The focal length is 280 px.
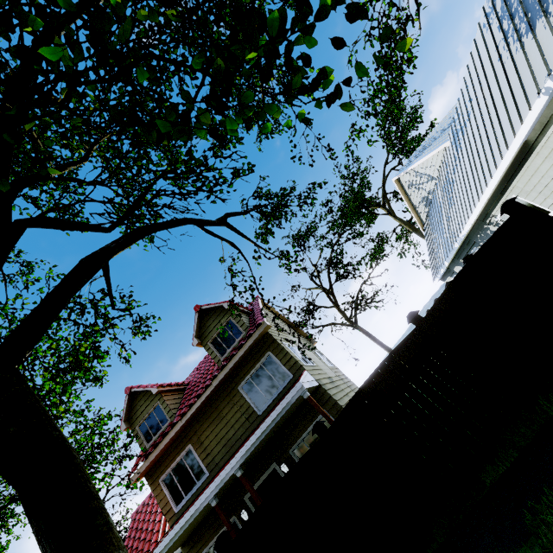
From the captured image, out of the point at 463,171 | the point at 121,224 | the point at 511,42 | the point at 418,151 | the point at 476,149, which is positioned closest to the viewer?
the point at 121,224

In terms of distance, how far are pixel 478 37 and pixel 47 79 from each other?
13173 millimetres

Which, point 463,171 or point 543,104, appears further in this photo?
point 463,171

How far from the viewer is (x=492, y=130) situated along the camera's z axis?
9094 mm

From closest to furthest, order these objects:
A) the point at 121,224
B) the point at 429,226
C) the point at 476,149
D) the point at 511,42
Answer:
the point at 121,224
the point at 511,42
the point at 476,149
the point at 429,226

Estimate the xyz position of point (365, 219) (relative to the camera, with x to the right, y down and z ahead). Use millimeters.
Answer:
(10845, -6863, 33531)

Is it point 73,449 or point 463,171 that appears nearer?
point 73,449

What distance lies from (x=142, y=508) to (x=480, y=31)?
2572 centimetres

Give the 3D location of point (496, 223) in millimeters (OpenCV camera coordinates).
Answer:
(9600, -2320, 12070)

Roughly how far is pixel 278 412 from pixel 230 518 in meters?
5.08

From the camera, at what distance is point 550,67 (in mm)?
6176

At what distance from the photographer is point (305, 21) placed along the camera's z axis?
2266 millimetres

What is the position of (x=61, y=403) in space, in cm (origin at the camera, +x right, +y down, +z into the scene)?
(-589, 347, 759)

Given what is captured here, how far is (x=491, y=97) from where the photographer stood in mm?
8984

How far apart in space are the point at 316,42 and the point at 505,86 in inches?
372

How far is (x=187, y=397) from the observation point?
40.4 ft

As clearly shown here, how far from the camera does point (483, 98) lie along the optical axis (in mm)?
9531

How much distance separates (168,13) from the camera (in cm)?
288

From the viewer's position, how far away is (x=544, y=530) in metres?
2.49

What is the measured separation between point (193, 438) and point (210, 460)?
3.74ft

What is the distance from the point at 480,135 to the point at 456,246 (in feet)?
20.8

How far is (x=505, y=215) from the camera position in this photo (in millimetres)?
11375

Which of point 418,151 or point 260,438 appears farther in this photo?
point 418,151
